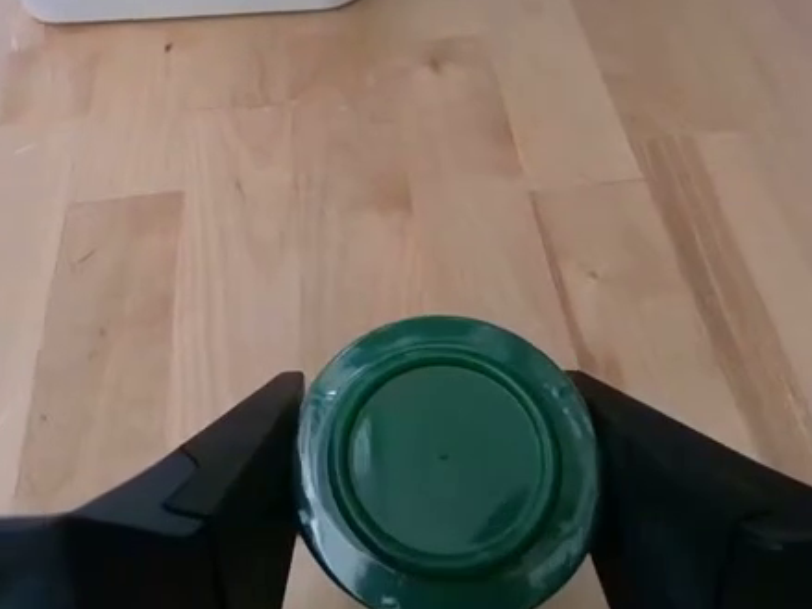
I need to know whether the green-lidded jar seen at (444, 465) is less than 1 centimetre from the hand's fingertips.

no

